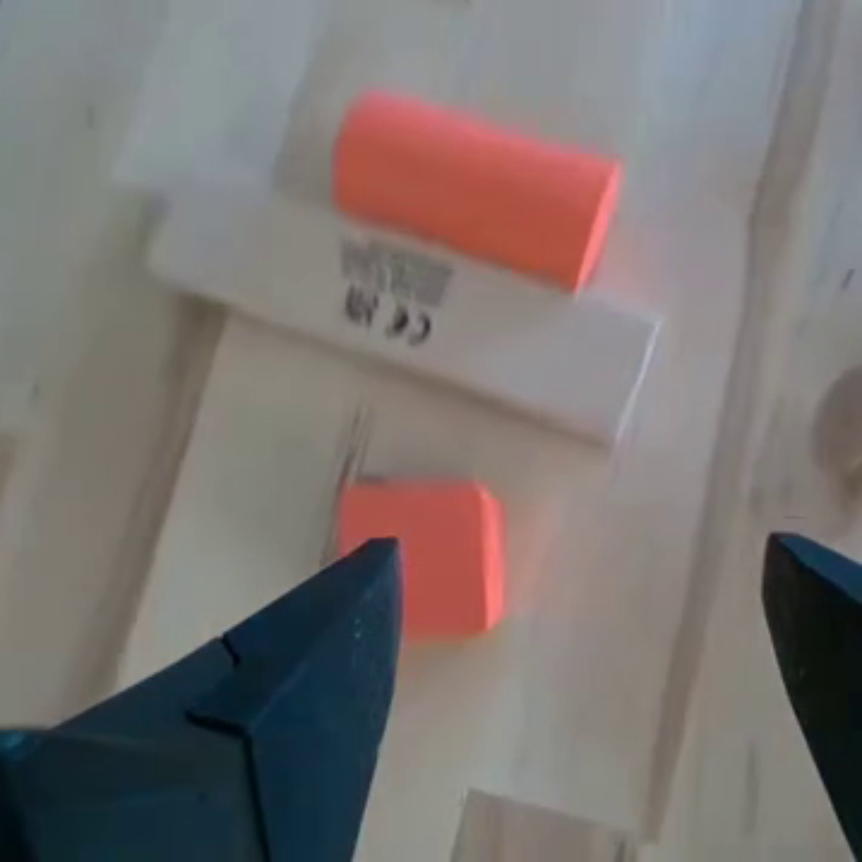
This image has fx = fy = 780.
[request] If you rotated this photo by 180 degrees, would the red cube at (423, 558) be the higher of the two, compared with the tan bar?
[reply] Yes
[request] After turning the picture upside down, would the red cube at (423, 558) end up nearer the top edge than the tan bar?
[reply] Yes
